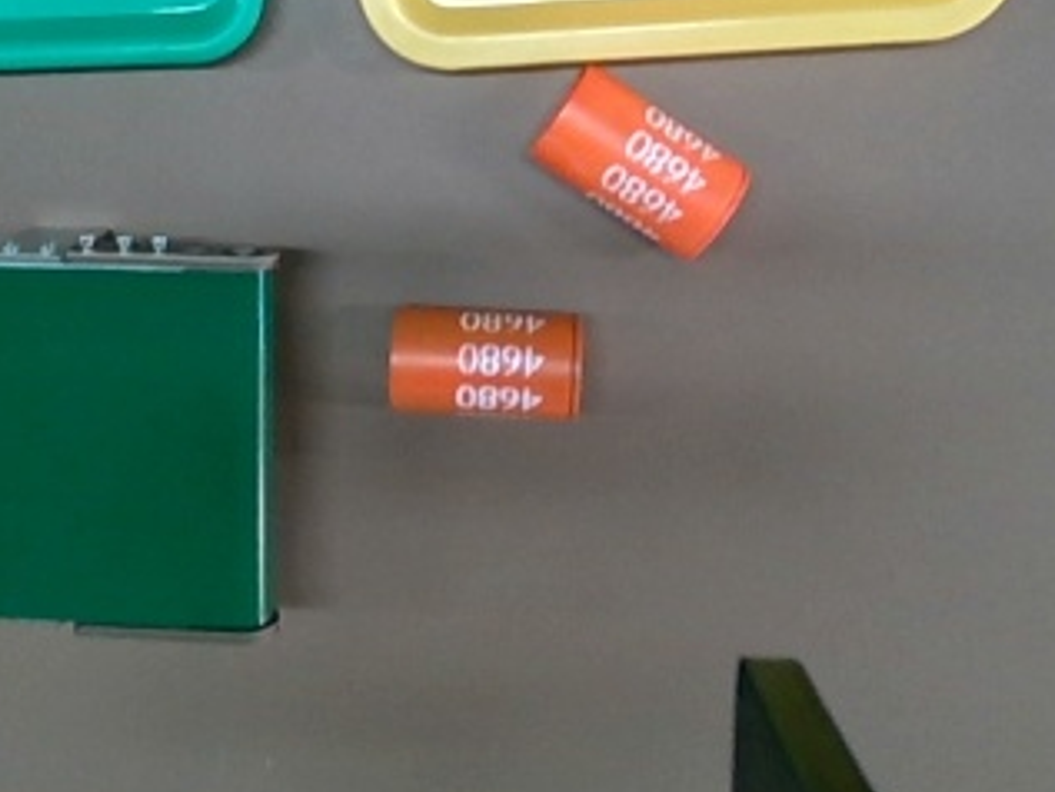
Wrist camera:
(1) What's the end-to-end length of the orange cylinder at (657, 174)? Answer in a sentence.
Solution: I make the orange cylinder at (657, 174) about 0.082 m.
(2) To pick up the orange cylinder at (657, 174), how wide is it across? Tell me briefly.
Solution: Maybe 0.044 m.
